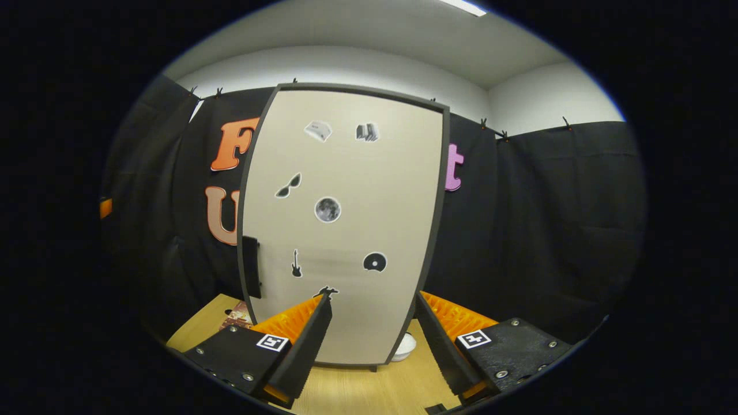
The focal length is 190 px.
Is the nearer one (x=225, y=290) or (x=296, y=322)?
(x=296, y=322)

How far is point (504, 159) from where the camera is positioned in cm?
90.8

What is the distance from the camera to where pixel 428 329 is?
98 mm

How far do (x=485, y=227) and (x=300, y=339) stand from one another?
1142mm

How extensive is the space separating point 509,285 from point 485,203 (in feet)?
1.87

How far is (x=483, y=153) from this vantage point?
3.011 feet

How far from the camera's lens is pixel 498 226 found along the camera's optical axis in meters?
0.92

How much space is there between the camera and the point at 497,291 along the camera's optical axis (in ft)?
2.61

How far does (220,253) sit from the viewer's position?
77.8cm

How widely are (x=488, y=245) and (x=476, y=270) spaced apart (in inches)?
7.49

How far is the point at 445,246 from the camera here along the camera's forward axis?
88.8 cm

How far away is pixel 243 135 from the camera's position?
28.66 inches

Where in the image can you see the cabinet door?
(346, 225)

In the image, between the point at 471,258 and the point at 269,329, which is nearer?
the point at 269,329

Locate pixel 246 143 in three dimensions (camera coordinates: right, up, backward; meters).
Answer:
(-0.655, 0.407, -0.747)

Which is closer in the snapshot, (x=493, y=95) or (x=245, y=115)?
(x=245, y=115)

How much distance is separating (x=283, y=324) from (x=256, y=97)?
1.17m

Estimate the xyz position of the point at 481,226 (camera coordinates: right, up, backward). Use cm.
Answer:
(66.2, -10.2, -94.2)
